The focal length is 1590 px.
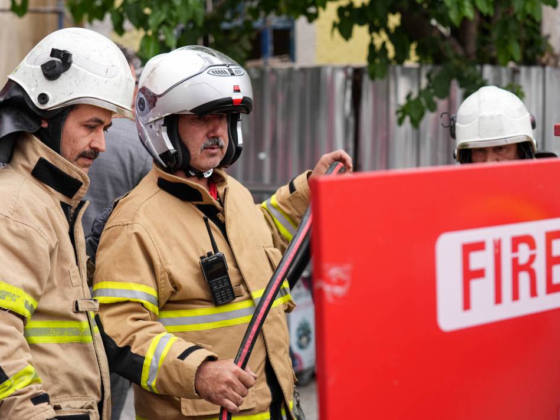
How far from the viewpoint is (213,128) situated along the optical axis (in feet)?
17.7

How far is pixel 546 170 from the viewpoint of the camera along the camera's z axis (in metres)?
3.34

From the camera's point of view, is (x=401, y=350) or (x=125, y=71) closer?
(x=401, y=350)

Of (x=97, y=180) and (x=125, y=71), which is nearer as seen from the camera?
(x=125, y=71)

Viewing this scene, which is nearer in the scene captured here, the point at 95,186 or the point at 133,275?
the point at 133,275

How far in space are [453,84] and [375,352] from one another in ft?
35.0

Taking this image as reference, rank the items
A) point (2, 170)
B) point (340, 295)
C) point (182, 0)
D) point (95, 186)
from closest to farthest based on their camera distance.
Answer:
1. point (340, 295)
2. point (2, 170)
3. point (95, 186)
4. point (182, 0)

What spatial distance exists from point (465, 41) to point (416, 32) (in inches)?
27.6

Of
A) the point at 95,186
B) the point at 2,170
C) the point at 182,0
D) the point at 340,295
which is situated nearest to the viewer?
the point at 340,295

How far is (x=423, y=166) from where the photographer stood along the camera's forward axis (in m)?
13.4

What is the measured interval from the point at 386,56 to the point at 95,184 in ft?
17.6

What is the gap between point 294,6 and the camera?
39.3ft

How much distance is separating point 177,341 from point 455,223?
6.04 feet

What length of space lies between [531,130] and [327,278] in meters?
4.37

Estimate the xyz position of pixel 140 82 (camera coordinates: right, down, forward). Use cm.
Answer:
(-49, -44, 555)

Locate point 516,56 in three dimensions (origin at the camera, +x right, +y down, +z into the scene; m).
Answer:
(1.65, -1.07, 11.12)

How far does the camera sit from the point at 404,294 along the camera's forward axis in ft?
9.62

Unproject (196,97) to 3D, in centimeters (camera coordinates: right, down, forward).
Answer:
(-27, -37, 521)

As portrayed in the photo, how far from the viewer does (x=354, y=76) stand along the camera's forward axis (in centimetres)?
1358

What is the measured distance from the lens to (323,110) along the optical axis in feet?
44.5

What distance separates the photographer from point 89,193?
23.0ft

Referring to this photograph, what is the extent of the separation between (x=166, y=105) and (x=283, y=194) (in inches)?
37.3

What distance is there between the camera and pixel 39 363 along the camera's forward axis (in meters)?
4.34
